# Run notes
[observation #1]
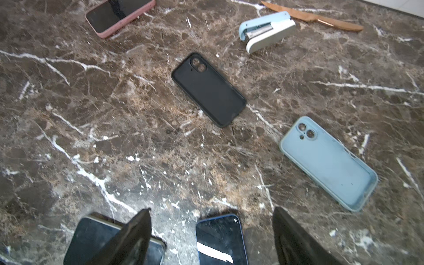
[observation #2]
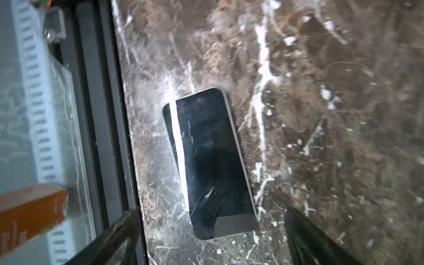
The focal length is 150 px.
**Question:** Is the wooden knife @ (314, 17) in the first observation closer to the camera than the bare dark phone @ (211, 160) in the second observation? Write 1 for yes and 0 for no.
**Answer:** 0

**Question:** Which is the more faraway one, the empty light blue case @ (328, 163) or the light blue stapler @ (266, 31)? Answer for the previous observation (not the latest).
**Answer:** The light blue stapler.

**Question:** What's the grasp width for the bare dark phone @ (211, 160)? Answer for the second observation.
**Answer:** 72 millimetres.

